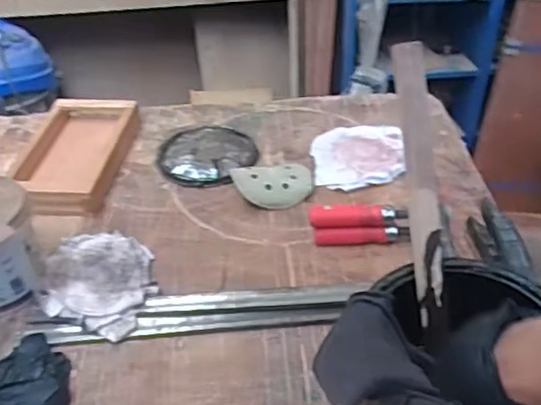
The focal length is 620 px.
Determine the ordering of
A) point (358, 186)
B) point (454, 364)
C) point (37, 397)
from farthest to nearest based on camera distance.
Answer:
point (358, 186) → point (37, 397) → point (454, 364)

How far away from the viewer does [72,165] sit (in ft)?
3.029

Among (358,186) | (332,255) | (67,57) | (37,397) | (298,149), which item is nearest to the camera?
(37,397)

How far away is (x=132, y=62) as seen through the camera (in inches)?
97.08

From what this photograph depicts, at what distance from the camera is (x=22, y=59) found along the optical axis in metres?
1.888

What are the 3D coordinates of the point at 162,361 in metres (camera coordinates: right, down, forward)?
(-0.119, 0.174, 0.677)

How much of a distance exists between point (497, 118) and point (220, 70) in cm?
95.7

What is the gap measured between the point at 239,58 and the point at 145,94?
0.534m

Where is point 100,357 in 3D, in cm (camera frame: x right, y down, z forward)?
(-18.6, 17.0, 67.9)

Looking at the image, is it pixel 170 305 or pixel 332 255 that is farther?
pixel 332 255

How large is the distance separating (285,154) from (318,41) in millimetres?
1018

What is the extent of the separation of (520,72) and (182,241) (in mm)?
1505

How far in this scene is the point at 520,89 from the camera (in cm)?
196.5

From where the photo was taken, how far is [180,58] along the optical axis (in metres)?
2.559

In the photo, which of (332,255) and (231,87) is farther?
(231,87)

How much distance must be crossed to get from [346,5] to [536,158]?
0.829 meters

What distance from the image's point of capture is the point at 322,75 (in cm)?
191.3

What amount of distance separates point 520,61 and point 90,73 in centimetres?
153.5

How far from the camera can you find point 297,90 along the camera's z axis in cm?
201.4

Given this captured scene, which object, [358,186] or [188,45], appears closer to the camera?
[358,186]

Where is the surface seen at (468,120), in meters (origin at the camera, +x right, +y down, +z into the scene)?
(0.652, -0.270, 2.033)

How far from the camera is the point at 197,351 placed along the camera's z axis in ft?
2.248

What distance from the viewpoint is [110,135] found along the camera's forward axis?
985mm
